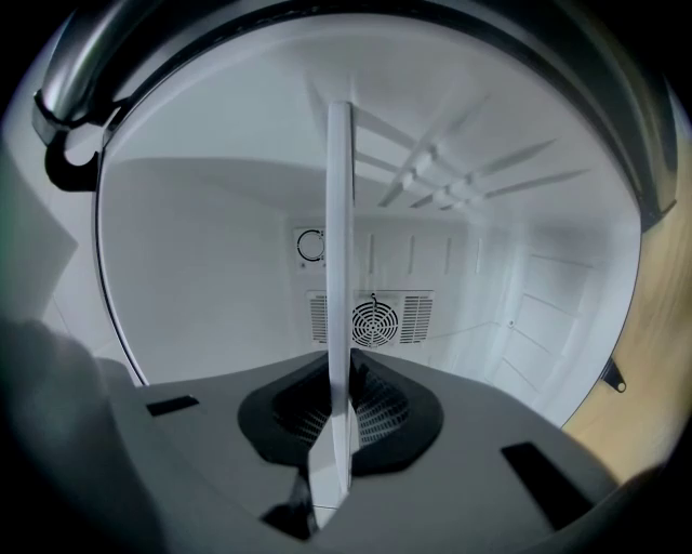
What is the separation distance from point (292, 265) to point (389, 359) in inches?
7.48

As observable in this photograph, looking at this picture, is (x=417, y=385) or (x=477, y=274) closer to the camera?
(x=417, y=385)

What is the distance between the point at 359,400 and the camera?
3.27 inches

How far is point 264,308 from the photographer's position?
0.750 ft

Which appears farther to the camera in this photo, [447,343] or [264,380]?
[447,343]

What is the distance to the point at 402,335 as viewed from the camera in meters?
0.247

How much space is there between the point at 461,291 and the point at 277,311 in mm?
292

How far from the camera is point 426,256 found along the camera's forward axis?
8.77 inches

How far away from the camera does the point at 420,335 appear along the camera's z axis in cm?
24.7

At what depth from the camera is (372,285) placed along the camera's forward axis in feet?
0.758

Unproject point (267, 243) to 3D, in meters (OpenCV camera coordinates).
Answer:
(-0.110, -0.042, 0.213)

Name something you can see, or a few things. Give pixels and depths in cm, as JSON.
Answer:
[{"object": "fan grille", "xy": [373, 321], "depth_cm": 24.0}, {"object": "shelf", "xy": [340, 248], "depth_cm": 7.0}]

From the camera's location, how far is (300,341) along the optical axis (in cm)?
25.9

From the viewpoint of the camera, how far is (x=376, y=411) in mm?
69

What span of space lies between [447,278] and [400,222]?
113 mm

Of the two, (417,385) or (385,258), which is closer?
(417,385)

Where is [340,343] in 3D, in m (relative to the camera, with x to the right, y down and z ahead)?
(-0.003, 0.034, 0.077)

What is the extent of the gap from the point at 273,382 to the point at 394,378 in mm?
55
